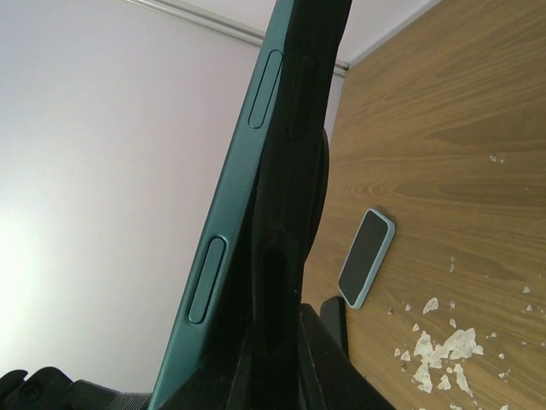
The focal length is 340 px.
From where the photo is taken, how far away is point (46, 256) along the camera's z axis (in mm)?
698

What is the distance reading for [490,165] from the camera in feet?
1.15

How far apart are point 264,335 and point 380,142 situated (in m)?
0.56

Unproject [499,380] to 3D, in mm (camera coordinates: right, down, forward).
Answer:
(199, 154, 292)

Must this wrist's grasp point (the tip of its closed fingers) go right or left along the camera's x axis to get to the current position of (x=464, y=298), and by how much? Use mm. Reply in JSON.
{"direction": "right", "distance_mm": 198}

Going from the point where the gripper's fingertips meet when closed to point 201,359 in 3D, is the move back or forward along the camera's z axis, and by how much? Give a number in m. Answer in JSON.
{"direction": "back", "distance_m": 0.025}

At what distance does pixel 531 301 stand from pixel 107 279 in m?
0.75

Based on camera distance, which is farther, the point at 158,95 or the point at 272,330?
the point at 158,95

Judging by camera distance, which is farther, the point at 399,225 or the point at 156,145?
the point at 156,145

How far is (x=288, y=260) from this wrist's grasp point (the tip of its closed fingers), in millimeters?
37

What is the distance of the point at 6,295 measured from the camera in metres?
0.68

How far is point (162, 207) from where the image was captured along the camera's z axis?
75.6 cm

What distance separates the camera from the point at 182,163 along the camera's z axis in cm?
76.2

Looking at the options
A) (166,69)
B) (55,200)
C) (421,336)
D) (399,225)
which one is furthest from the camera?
(166,69)

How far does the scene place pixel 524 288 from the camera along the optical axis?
0.29 meters

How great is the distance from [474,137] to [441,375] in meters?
0.27

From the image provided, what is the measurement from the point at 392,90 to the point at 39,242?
29.81 inches

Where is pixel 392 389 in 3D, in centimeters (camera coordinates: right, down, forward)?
(14.8, 22.8, 41.4)

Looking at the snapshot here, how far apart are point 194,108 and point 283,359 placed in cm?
76.6

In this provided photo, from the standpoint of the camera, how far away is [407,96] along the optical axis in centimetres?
52.4

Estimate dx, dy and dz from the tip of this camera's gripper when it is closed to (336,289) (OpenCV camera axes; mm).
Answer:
(112, 119, 510)

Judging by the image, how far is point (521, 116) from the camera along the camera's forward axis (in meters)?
0.33

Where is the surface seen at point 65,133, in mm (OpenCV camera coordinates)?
(-439, -152, 694)

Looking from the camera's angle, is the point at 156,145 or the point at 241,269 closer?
the point at 241,269

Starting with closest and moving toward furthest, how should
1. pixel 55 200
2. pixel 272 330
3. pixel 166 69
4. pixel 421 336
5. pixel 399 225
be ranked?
1. pixel 272 330
2. pixel 421 336
3. pixel 399 225
4. pixel 55 200
5. pixel 166 69

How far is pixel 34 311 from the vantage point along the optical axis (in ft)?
2.29

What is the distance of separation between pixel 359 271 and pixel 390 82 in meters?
0.33
